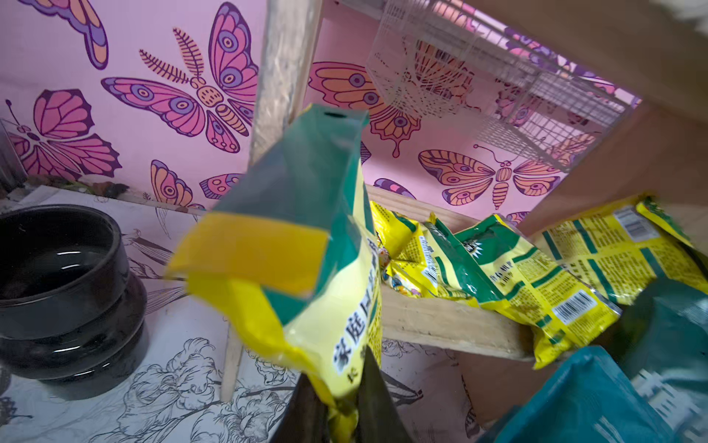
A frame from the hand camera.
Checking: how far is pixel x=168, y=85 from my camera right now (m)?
Maybe 0.380 m.
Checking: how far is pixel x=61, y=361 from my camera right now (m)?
Maybe 0.207 m.
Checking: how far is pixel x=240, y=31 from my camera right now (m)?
Maybe 0.345 m.
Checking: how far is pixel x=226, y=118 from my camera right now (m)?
Maybe 0.412 m.
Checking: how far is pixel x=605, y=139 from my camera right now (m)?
Maybe 0.308 m.
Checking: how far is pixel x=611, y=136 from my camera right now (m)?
Maybe 0.302 m.
